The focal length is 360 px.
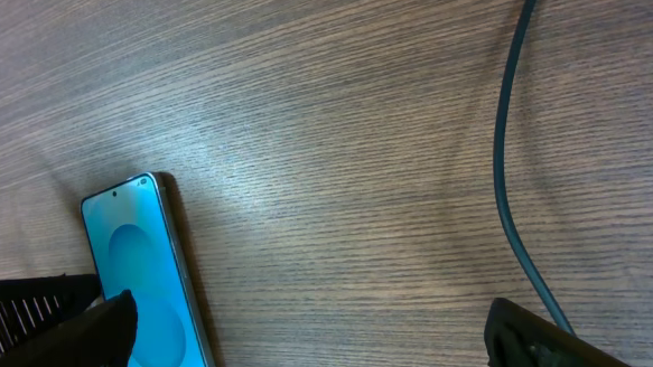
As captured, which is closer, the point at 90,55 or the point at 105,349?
the point at 105,349

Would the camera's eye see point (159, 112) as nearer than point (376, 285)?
No

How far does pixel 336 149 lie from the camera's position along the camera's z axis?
183mm

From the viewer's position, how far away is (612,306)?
0.154 metres

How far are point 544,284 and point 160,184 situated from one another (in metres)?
0.200

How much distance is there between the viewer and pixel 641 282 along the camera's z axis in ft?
0.494

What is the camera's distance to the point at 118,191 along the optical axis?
0.215 metres

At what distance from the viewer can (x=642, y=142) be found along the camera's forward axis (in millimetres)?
148

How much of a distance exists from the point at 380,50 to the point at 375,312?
0.128 meters

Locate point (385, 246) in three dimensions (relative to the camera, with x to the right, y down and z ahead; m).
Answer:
(0.029, 0.031, 0.179)

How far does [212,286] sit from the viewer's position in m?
0.209

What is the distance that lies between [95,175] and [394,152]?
0.192 metres

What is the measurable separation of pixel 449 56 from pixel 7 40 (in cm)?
30.1

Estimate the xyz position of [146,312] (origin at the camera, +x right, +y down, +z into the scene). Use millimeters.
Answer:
(-109, 78, 213)

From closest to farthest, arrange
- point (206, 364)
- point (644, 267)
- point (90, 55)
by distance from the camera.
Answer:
point (644, 267) → point (206, 364) → point (90, 55)

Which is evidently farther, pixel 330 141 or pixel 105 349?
pixel 330 141

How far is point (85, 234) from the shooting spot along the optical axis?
0.771ft

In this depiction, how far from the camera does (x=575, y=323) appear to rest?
0.158 metres

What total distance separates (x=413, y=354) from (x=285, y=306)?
6.9 centimetres

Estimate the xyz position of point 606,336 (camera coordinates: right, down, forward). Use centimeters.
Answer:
(11.6, 6.4, 15.5)

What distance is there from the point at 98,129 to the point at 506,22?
9.41 inches

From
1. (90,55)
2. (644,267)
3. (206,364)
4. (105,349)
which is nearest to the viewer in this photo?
(105,349)

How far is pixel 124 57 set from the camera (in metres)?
0.219
